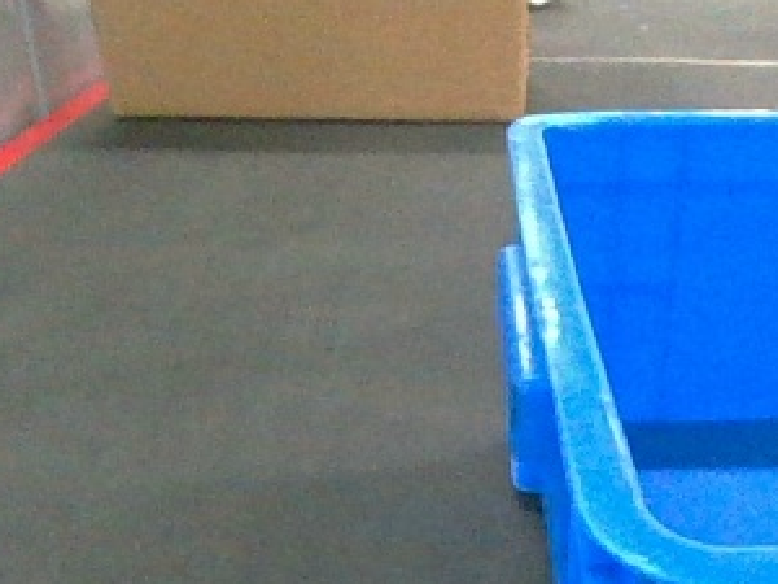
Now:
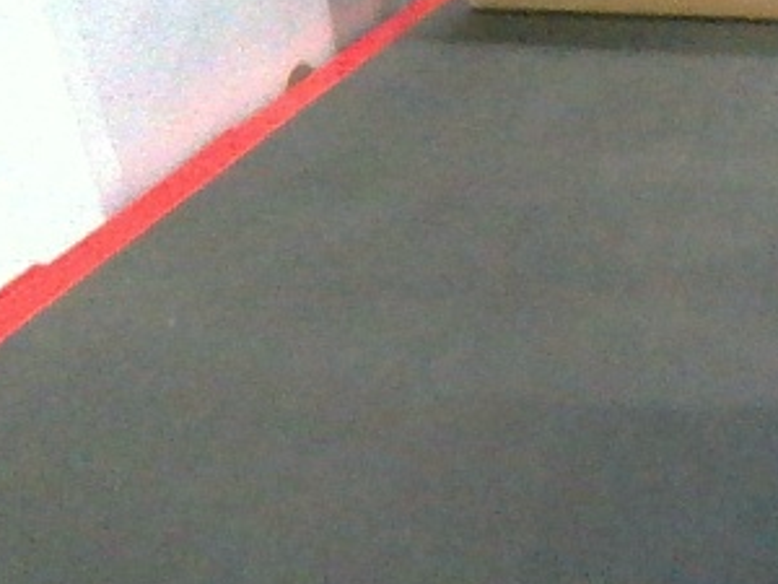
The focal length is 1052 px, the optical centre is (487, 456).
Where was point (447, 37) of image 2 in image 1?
[92, 144]
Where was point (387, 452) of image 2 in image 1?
[59, 551]
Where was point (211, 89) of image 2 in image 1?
out of view
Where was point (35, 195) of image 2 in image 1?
out of view
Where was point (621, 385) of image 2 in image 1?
[296, 458]
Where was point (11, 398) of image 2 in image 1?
out of view
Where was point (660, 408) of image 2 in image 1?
[335, 475]
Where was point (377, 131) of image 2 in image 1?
[22, 237]
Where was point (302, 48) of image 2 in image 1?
out of view
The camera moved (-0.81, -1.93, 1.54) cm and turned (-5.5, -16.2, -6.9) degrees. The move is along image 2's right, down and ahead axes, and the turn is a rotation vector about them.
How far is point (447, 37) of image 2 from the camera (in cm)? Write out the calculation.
Same point in image 1: (92, 144)
Lens distortion: small
Without the rotation = (92, 144) rotated by (5.5, 16.2, 6.9) degrees = (443, 25)
Disparity in y = 25 − 37 = -12 px
Pixels from centre = 25 − 456 = -431 px
Depth = (focal length × move down − pixels from centre × move ahead) / disparity = (1052 × (-1.93) − (-431) × 1.54) / (-12) = (-2030.36 − (-663.74)) / (-12) = -1366.62 / (-12) = 113.9 cm
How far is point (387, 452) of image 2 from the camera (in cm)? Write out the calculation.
Same point in image 1: (59, 551)
Lens distortion: small
Without the rotation = (59, 551) rotated by (5.5, 16.2, 6.9) degrees = (376, 415)
Disparity in y = 415 − 452 = -37 px
Pixels from centre = 415 − 456 = -41 px
Depth = (focal length × move down − pixels from centre × move ahead) / disparity = (1052 × (-1.93) − (-41) × 1.54) / (-37) = (-2030.36 − (-63.14)) / (-37) = -1967.22 / (-37) = 53.2 cm
